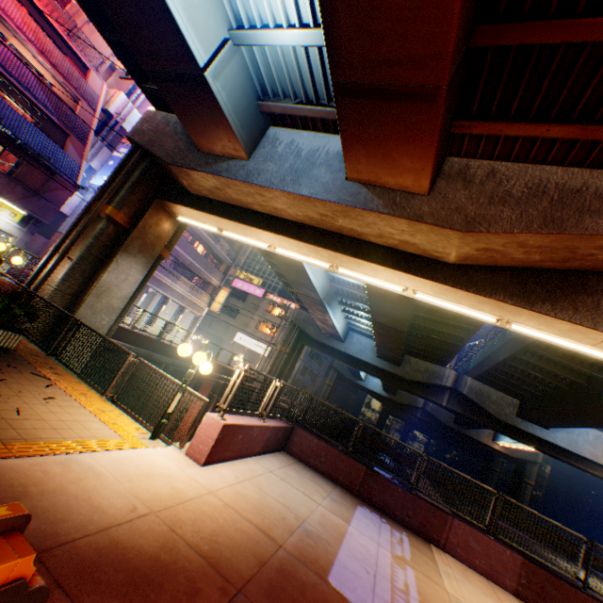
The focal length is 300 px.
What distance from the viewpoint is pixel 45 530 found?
2.97 meters

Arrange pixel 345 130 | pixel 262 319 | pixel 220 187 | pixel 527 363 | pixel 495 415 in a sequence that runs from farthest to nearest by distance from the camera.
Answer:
1. pixel 262 319
2. pixel 495 415
3. pixel 527 363
4. pixel 220 187
5. pixel 345 130

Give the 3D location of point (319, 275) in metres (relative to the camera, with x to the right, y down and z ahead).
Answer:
(1.08, -1.53, 17.77)

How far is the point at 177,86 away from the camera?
7.88m

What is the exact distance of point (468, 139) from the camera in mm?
7336

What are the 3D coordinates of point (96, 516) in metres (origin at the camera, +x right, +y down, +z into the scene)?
(-2.36, 2.48, 3.47)

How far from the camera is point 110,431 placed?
224 inches

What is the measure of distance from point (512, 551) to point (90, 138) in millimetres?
31752

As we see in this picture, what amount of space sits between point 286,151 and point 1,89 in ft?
69.9

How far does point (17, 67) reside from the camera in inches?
703

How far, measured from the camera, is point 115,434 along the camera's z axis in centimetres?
565

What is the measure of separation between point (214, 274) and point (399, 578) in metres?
33.8

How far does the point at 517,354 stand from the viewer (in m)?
16.9

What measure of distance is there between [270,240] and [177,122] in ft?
18.7

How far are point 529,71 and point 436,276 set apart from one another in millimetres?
4341

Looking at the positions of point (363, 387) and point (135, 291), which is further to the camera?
point (363, 387)

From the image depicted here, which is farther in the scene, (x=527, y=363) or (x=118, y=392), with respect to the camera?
(x=527, y=363)

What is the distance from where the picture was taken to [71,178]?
18.8 metres

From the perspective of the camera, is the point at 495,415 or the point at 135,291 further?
the point at 495,415

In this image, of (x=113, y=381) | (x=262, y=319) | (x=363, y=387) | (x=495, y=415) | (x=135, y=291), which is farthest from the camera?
(x=363, y=387)

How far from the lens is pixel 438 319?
17.2m

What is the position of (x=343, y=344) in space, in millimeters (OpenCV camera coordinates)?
(4009, 4099, 28828)

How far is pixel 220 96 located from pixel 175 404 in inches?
298
